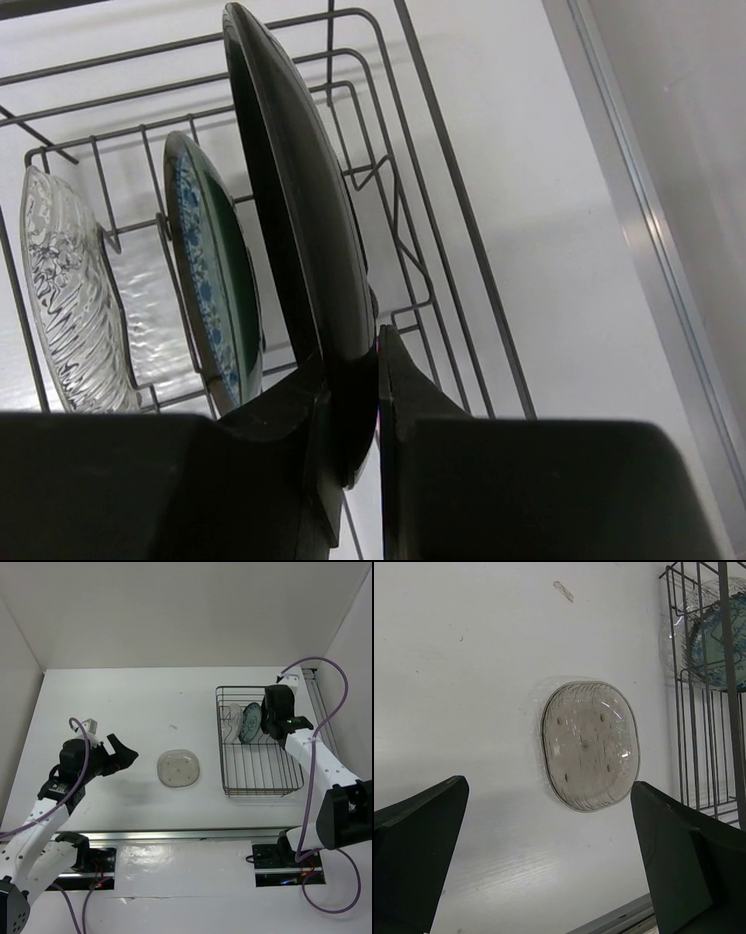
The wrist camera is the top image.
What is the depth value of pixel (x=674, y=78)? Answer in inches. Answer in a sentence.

Pixel (x=674, y=78) has a depth from the camera of 13 inches.

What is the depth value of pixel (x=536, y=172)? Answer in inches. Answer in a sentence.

Pixel (x=536, y=172) has a depth from the camera of 13 inches.

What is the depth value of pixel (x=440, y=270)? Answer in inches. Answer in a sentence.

Pixel (x=440, y=270) has a depth from the camera of 13 inches.

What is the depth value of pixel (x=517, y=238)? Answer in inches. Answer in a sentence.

Pixel (x=517, y=238) has a depth from the camera of 13 inches.

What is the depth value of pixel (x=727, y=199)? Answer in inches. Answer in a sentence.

Pixel (x=727, y=199) has a depth from the camera of 13 inches.

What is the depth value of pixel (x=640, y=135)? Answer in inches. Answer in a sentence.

Pixel (x=640, y=135) has a depth from the camera of 14 inches.

